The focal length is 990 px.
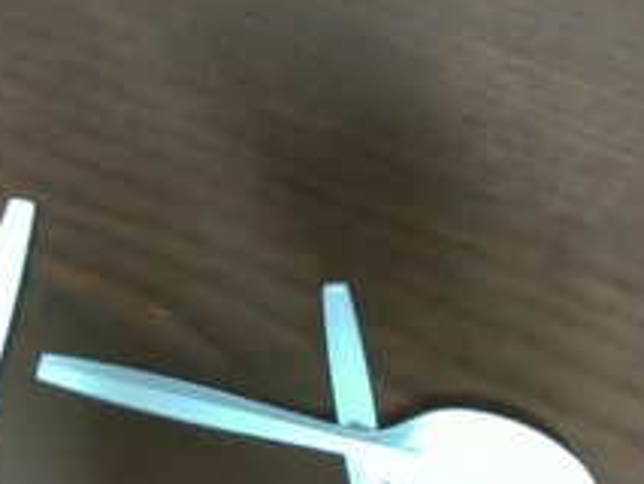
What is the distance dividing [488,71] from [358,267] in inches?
3.58

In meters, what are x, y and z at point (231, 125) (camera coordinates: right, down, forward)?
(-0.031, -0.038, 0.333)

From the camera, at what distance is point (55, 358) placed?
29.0 cm

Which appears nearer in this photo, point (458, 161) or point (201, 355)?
point (201, 355)

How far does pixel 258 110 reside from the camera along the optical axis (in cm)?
33.7

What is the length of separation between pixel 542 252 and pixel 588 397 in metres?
0.05

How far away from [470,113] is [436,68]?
2.0cm

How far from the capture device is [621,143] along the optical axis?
1.175ft

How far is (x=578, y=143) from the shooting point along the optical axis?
35.5cm

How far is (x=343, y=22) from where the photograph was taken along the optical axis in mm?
357

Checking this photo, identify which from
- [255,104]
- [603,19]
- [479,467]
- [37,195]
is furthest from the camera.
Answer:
[603,19]

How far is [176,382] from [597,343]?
137 millimetres

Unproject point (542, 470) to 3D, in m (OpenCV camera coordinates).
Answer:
(0.066, 0.068, 0.293)

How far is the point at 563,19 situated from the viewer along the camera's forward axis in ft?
1.23

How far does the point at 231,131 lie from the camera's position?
1.091ft

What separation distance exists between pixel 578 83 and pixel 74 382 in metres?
0.21

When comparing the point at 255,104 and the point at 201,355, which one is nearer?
the point at 201,355

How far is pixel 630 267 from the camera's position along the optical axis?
339 millimetres

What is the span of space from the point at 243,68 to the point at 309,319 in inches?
3.62

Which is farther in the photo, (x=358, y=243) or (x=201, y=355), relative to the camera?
(x=358, y=243)

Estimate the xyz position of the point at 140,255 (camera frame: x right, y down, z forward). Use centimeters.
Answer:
(-5.8, 0.5, 30.9)

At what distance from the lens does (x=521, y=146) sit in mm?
350

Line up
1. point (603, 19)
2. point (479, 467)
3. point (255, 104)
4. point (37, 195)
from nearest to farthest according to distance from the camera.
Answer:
point (479, 467), point (37, 195), point (255, 104), point (603, 19)
